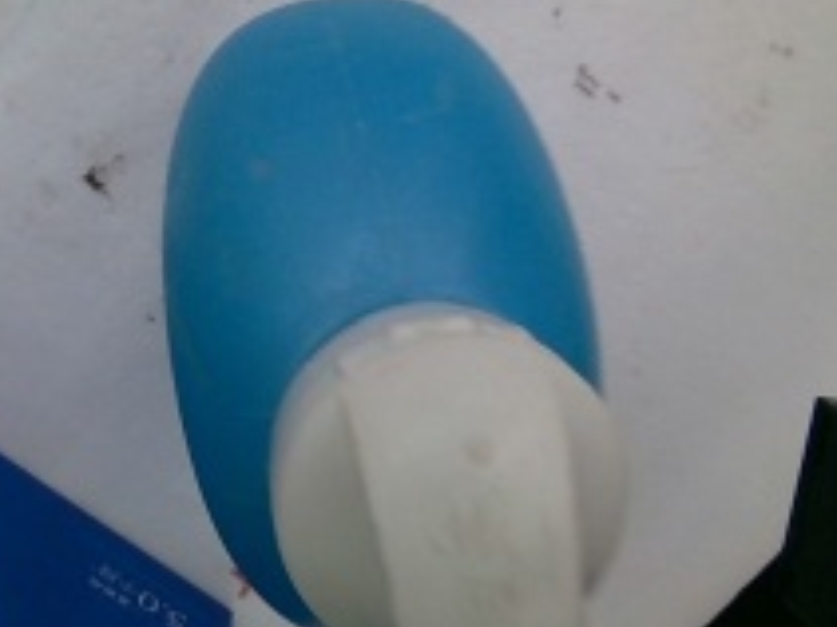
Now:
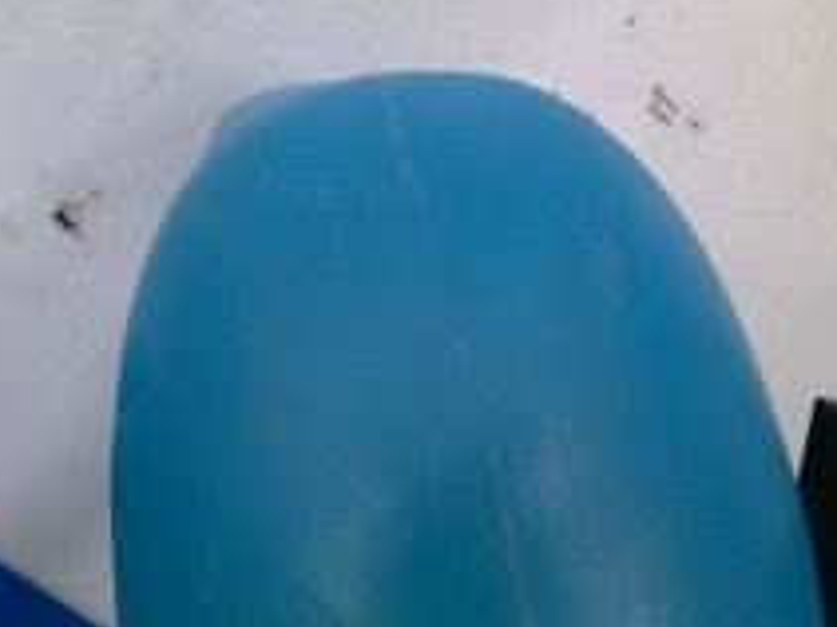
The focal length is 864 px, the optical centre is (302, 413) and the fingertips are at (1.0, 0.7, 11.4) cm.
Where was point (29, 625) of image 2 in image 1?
[61, 526]
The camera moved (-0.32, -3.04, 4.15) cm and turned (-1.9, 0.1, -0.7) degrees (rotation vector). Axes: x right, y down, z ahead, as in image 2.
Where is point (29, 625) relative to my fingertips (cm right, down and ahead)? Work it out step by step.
Match in image 1: (61, 526)
Lens distortion: small
Corrected for the turn = (61, 526) rotated by (1.9, -0.1, 0.7) degrees = (59, 494)
Disparity in y = 494 − 625 = -131 px
Pixels from centre = 494 − 413 = 81 px
Depth = (focal length × move down − pixels from centre × move ahead) / disparity = (864 × (-3.04) − 81 × 4.15) / (-131) = (-2626.56 − 336.15) / (-131) = -2962.71 / (-131) = 22.6 cm
Right of the camera = (x − centre x) × depth / focal length = (29 − 302) × 22.6 / 864 = -7.1 cm
Down from the camera = (y − centre y) × depth / focal length = (625 − 413) × 22.6 / 864 = 5.5 cm
From the fingertips = (right, down, depth) − fingertips = (-7.1, 5.5, 22.6) − (1.0, 0.7, 11.4) = (-8.1, 4.8, 11.2) cm
Between the fingers? no
